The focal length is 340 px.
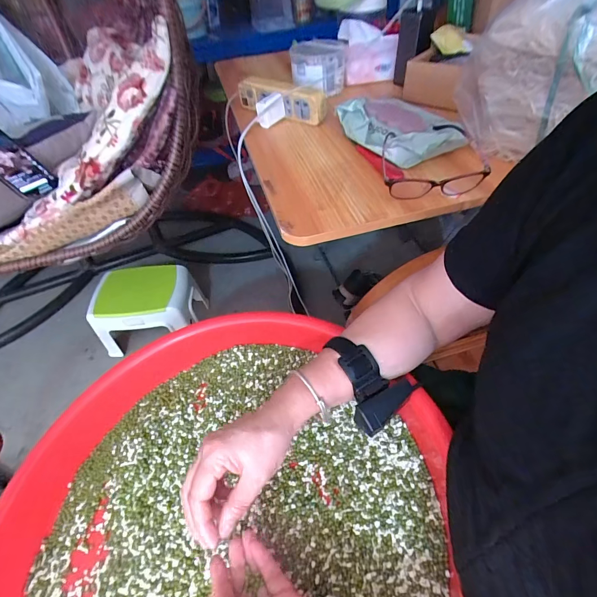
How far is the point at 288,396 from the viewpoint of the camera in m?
0.356

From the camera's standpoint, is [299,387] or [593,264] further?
[299,387]

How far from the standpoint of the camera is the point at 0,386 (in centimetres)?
109.9

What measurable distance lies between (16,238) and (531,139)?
87.7cm

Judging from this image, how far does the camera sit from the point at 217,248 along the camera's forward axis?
148.7 cm

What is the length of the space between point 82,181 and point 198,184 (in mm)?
1075

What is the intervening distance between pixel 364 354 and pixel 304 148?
409mm

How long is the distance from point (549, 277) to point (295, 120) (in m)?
0.584

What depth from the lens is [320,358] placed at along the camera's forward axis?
0.384 m

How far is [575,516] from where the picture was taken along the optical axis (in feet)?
0.589

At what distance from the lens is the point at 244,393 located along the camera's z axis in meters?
0.500

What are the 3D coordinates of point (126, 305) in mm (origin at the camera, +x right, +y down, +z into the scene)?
(-521, 21, 1044)

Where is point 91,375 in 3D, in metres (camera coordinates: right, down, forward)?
(-0.690, 0.257, 1.150)

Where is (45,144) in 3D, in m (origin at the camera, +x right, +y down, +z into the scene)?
(-0.551, -0.335, 0.750)

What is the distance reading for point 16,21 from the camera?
1175mm

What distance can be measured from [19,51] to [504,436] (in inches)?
57.74

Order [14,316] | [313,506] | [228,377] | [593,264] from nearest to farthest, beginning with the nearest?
[593,264] → [313,506] → [228,377] → [14,316]

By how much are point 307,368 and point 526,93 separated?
18.39 inches

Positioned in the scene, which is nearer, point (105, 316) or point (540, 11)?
point (540, 11)

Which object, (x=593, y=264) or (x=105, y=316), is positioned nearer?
(x=593, y=264)

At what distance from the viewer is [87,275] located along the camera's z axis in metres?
1.427

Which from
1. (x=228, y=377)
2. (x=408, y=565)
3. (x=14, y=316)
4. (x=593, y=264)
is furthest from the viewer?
(x=14, y=316)

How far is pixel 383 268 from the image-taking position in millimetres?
1094
